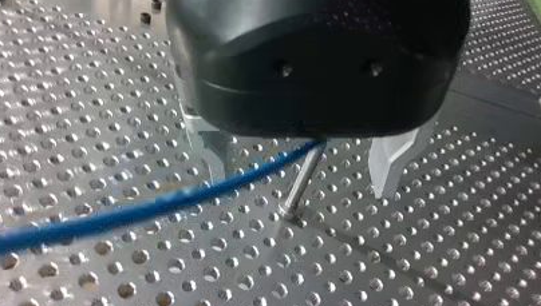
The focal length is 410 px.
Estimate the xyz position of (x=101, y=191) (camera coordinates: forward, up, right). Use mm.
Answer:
(246, -23, -102)

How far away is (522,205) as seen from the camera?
1.120ft

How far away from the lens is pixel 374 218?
0.288m

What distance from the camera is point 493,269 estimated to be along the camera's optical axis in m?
0.285

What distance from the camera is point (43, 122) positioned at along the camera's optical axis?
272 millimetres

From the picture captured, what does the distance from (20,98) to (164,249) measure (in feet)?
0.497

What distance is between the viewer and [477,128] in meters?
0.405

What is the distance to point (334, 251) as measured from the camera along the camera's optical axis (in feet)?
0.853

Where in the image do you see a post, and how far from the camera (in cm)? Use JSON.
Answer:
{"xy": [292, 195], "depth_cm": 25.8}

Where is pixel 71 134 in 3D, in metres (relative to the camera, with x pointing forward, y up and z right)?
(0.271, 0.012, -0.131)

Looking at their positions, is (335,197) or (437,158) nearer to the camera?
(335,197)

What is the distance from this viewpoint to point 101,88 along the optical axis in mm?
307

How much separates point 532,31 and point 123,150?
65.1cm

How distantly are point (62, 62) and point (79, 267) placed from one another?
0.178 metres

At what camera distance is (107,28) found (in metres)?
0.363

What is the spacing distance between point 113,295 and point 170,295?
0.094ft

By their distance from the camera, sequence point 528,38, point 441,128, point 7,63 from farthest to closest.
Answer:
point 528,38
point 441,128
point 7,63

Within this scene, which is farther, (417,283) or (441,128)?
(441,128)
